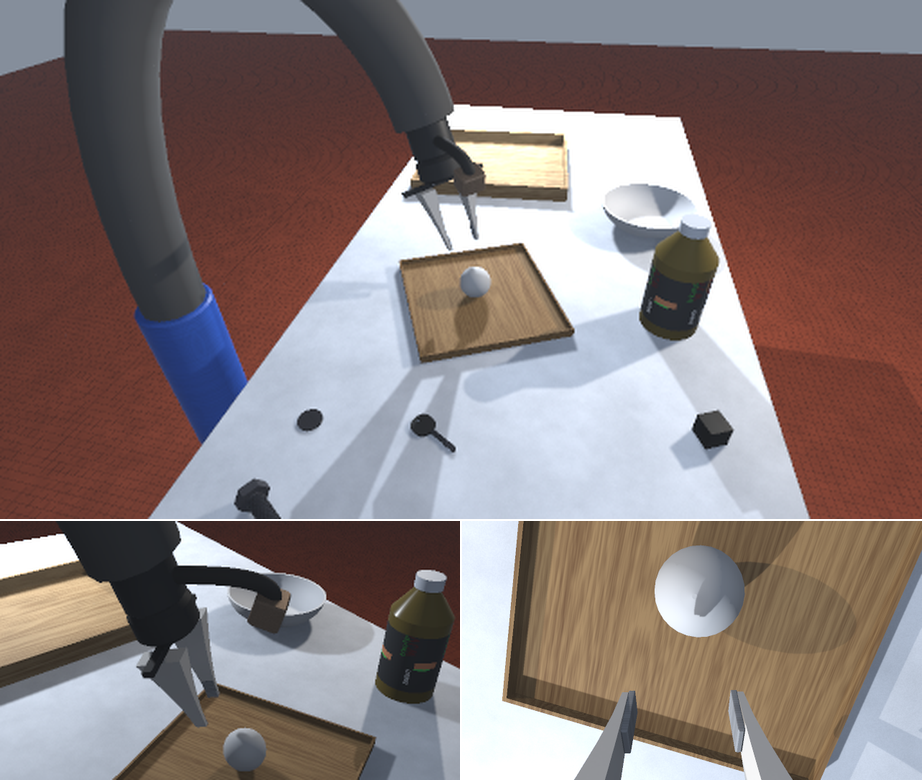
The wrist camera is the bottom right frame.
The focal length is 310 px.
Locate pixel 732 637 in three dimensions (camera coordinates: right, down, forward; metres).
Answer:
(0.021, -0.007, 0.164)

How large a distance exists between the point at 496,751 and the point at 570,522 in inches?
5.99

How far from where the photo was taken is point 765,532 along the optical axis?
14.9 cm

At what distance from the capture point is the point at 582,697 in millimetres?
183

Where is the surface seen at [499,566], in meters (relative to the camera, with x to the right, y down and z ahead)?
(-0.105, -0.046, 0.171)

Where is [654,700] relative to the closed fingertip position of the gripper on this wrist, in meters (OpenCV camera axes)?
(-0.018, 0.010, 0.063)

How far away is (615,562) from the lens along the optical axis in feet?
0.53

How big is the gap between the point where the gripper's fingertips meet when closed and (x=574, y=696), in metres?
0.10

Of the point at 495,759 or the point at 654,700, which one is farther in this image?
the point at 495,759

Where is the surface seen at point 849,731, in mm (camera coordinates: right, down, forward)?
(87, 45, 173)

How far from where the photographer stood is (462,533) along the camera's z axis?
169mm

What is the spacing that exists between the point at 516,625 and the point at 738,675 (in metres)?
0.12

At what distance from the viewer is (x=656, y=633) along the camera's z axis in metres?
0.17

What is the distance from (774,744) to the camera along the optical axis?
0.18 metres

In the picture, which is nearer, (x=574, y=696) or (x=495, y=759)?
(x=574, y=696)

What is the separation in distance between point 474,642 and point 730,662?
149 millimetres

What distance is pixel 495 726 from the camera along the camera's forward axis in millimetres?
198

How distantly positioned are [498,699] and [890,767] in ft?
0.77

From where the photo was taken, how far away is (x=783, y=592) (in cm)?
15.5

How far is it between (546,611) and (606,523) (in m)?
0.06

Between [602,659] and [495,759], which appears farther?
[495,759]

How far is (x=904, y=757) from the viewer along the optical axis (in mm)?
173

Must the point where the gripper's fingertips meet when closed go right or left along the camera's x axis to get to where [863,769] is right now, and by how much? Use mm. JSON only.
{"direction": "right", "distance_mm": 101}

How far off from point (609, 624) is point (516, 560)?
55 mm
